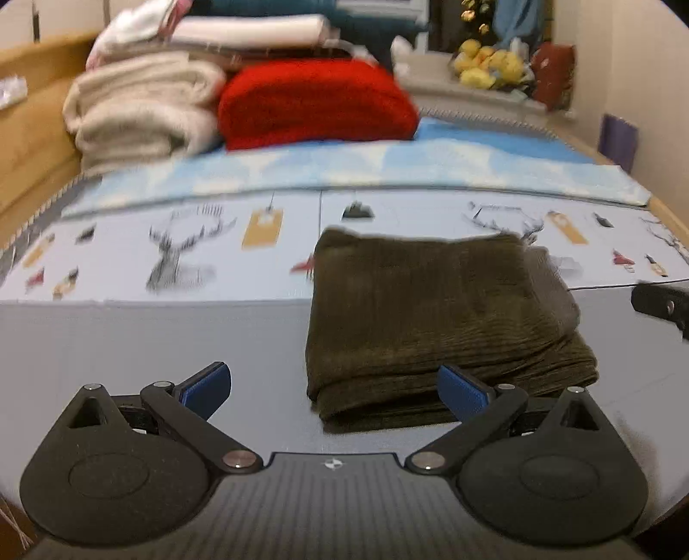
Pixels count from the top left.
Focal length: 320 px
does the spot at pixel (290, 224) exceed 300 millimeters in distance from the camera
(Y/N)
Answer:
Y
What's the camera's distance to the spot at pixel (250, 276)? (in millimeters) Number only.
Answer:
446
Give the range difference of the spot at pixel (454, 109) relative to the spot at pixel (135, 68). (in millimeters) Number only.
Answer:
539
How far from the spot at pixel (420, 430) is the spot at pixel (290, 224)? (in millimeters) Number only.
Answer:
401
